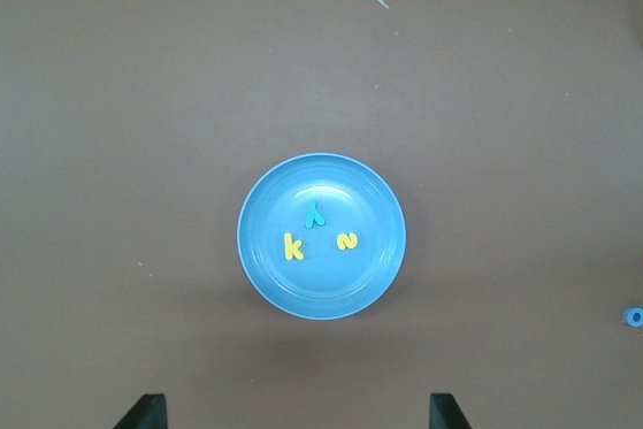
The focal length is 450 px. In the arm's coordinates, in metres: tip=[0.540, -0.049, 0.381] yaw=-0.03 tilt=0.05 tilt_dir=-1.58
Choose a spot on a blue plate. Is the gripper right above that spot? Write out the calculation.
Blue plate: at (320, 224)
Going straight down, the gripper lands at: (319, 243)
Offset right in the picture ≈ 0.002 m
Offset up in the picture ≈ 0.023 m
Picture right, in the arm's axes = (cos(yaw), sin(yaw)) = (cos(-0.03), sin(-0.03)) = (1.000, -0.030)
Picture up, in the arm's axes = (-sin(yaw), cos(yaw)) = (0.030, 1.000)
Move = offset right × picture right + offset up × picture up = 0.002 × (1.000, -0.030) + 0.023 × (0.030, 1.000) = (0.003, 0.023) m
Target = tip + move = (0.540, -0.049) + (0.003, 0.023) = (0.543, -0.026) m
Length of the move = √(0.003² + 0.023²) = 0.023 m
Lined up (within 0.02 m)? 0.023 ≥ 0.02, so no
